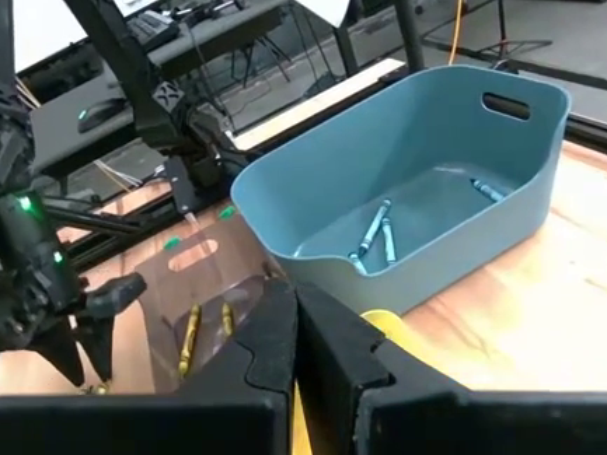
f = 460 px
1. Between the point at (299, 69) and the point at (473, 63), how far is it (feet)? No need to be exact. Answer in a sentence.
I get 4 ft.
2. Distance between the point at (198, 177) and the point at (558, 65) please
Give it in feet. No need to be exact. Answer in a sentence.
I get 7 ft.
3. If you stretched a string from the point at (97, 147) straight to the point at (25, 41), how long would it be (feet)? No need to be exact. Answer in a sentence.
I get 7 ft.
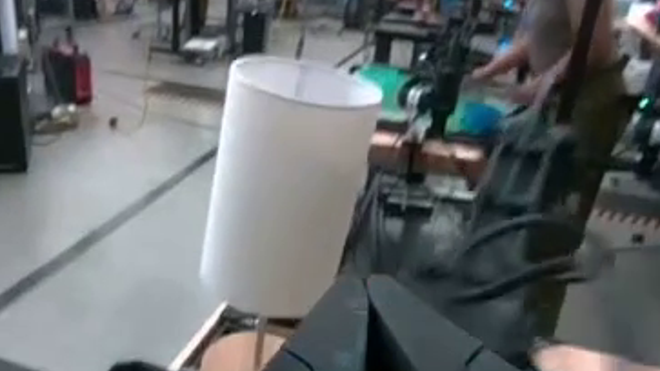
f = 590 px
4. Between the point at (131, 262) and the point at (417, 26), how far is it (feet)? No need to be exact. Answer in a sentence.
I get 6 ft.
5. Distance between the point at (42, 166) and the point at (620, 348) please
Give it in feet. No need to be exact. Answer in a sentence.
I get 11 ft.
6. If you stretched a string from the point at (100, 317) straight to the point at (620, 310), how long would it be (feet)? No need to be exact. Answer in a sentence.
I get 7 ft.
